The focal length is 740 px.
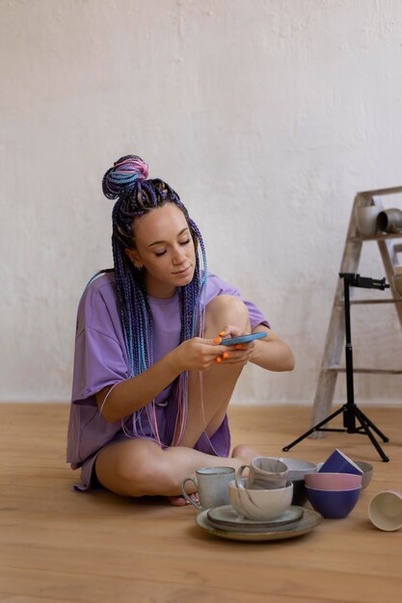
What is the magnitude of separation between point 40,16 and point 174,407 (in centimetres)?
331

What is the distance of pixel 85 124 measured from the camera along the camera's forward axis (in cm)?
436

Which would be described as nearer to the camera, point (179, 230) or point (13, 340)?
point (179, 230)

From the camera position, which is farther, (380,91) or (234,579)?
(380,91)

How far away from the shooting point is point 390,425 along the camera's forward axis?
3.24m

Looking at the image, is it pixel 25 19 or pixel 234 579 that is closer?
pixel 234 579

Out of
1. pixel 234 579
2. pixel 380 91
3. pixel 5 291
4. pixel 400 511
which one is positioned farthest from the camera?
pixel 5 291

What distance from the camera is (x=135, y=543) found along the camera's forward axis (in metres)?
1.54

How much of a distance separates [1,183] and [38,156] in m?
0.29

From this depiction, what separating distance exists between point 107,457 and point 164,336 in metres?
0.34

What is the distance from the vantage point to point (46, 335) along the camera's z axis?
440cm

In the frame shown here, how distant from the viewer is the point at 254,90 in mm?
4016

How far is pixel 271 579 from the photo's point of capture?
1.29 meters

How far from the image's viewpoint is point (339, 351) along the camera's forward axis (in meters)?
3.21

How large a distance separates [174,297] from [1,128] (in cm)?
297

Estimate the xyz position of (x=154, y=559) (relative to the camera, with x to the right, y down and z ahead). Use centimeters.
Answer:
(-9, 50, 143)

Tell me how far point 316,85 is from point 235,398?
174 centimetres

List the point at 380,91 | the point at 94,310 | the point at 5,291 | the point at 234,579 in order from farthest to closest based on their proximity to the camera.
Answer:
the point at 5,291
the point at 380,91
the point at 94,310
the point at 234,579

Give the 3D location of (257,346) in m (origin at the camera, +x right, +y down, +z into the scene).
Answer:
(0.15, 0.12, 1.91)

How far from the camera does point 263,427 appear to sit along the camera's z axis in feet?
10.9

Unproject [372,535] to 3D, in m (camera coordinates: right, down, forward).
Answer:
(0.36, 0.49, 1.55)

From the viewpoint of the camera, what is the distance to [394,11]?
3799 mm

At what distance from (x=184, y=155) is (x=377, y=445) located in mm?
2264
